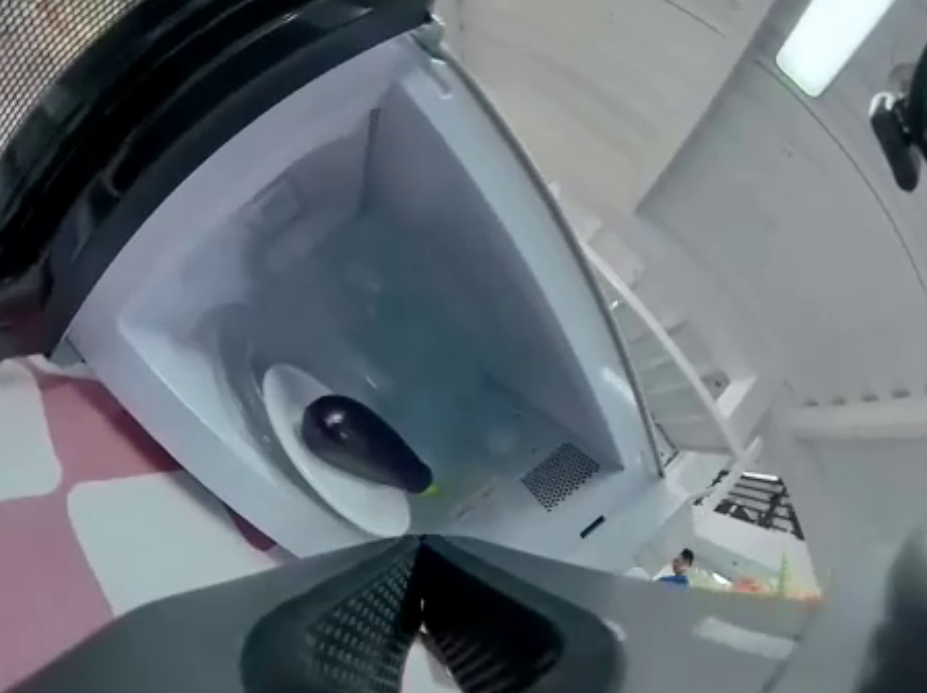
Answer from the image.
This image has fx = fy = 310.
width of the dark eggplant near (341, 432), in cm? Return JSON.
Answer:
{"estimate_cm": 4.0}
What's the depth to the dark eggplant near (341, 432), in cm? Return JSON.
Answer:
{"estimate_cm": 18.1}
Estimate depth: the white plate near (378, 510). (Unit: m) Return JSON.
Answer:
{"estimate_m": 0.201}
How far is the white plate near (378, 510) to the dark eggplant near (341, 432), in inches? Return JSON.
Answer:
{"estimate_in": 2.5}
